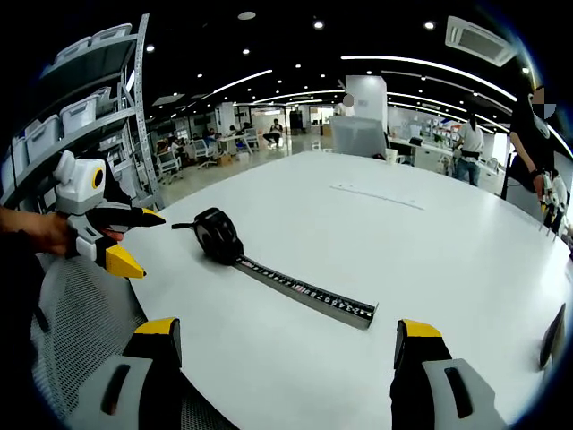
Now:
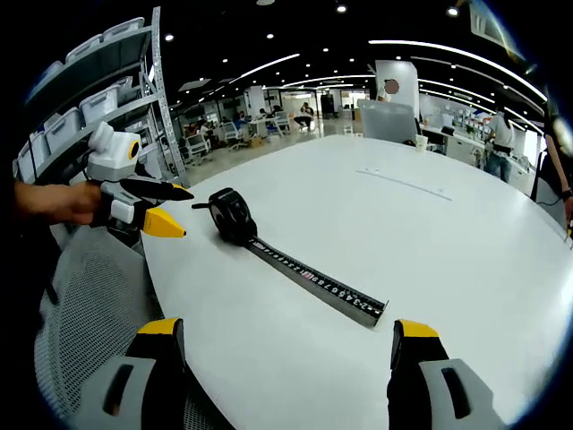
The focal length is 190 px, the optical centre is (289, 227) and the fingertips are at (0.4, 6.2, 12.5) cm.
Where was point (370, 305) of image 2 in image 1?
[362, 309]
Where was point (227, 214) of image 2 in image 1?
[215, 234]
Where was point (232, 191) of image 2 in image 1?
[218, 211]
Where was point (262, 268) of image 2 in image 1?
[252, 284]
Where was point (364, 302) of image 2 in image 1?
[356, 307]
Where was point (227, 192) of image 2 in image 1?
[213, 212]
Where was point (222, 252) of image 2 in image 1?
[209, 271]
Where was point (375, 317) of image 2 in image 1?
[368, 319]
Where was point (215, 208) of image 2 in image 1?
[201, 228]
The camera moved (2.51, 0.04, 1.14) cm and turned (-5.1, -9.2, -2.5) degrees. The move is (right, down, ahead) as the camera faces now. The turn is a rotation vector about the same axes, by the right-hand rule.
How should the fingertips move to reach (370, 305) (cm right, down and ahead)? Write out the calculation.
Match in image 1: (362, 309)
Lens distortion: too large to triangulate
Depth ≈ 17.8 cm
Right of the camera ≈ 8.7 cm
Down from the camera ≈ 8.4 cm
Offset = (right, down, depth) - fingertips = (8.7, 8.4, 17.8) - (0.4, 6.2, 12.5) = (8.3, 2.2, 5.3) cm
Would closing now pinch that exact spot? no
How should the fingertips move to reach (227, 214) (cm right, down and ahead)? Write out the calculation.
Match in image 1: (215, 234)
Lens distortion: too large to triangulate
Depth ≈ 28.2 cm
Right of the camera ≈ -9.6 cm
Down from the camera ≈ -2.0 cm
Offset = (right, down, depth) - fingertips = (-9.6, -2.0, 28.2) - (0.4, 6.2, 12.5) = (-10.0, -8.2, 15.7) cm
Would closing now pinch that exact spot? no
